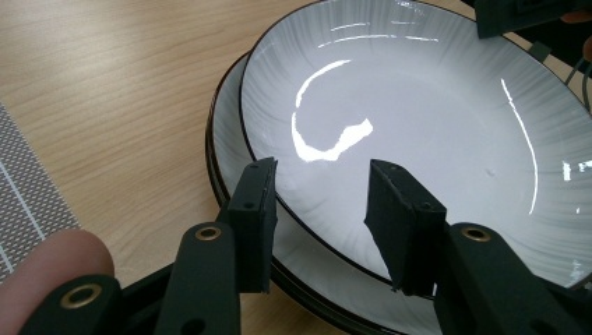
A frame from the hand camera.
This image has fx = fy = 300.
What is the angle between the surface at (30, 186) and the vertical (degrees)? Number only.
90
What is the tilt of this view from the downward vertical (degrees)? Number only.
38
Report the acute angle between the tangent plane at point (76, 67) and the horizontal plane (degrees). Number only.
0
